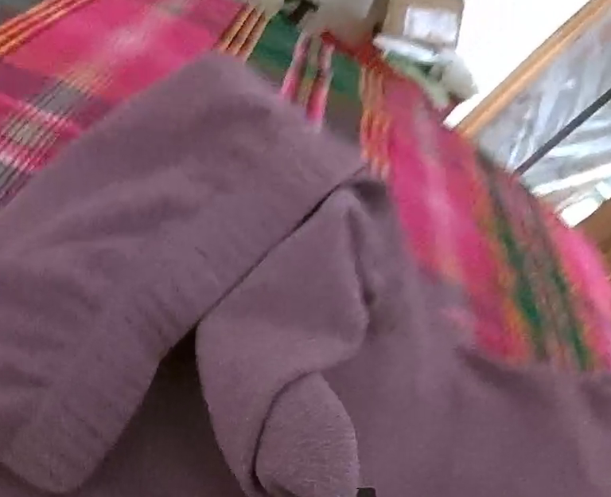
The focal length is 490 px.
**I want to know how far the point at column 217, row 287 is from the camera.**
The point at column 217, row 287 lies at roughly 159 mm from the camera.

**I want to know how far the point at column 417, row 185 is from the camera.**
The point at column 417, row 185 lies at roughly 408 mm from the camera.

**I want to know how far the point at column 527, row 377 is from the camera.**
The point at column 527, row 377 lies at roughly 206 mm from the camera.

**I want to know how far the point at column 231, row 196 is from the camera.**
The point at column 231, row 196 lies at roughly 184 mm from the camera.

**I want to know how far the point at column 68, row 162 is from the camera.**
The point at column 68, row 162 lies at roughly 176 mm from the camera.

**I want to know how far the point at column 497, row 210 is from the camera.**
The point at column 497, row 210 lies at roughly 484 mm from the camera.

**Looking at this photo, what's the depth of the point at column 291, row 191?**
The picture puts the point at column 291, row 191 at a depth of 191 mm.

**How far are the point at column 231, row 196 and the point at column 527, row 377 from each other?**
The distance separating the point at column 231, row 196 and the point at column 527, row 377 is roughly 154 mm.

